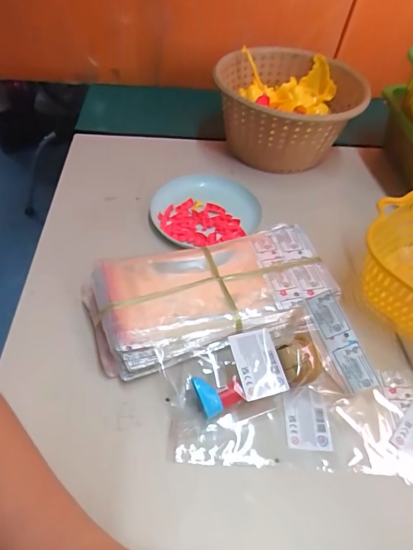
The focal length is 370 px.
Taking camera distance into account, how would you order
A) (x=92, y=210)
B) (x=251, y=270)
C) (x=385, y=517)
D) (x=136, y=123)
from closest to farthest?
1. (x=385, y=517)
2. (x=251, y=270)
3. (x=92, y=210)
4. (x=136, y=123)

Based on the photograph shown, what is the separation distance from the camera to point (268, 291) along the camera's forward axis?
0.395 metres

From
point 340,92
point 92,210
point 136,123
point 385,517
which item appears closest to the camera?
point 385,517

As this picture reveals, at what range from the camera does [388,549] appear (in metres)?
0.293

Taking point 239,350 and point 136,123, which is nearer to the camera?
point 239,350

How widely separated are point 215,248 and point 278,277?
0.079 metres

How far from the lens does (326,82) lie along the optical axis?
596 millimetres

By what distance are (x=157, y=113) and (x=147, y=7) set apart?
0.573 ft

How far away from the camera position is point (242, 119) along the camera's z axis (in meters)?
0.536

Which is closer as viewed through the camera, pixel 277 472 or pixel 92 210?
pixel 277 472

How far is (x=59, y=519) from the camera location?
0.229 metres

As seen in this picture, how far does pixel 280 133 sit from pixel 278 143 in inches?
0.73

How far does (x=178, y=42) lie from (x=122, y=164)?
1.104 feet

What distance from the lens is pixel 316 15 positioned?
25.77 inches

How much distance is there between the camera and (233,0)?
2.255 feet

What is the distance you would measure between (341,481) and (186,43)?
776mm

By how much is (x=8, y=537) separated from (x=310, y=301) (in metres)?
0.310

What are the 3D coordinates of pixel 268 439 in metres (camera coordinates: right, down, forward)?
(0.056, 0.148, 0.332)

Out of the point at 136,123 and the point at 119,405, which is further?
the point at 136,123

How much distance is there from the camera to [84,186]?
20.56 inches

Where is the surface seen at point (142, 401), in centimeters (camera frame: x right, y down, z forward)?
(-6.1, 12.0, 34.6)

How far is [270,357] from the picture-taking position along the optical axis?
1.138 feet

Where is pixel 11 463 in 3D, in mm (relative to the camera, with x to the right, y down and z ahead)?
(-133, 129, 246)
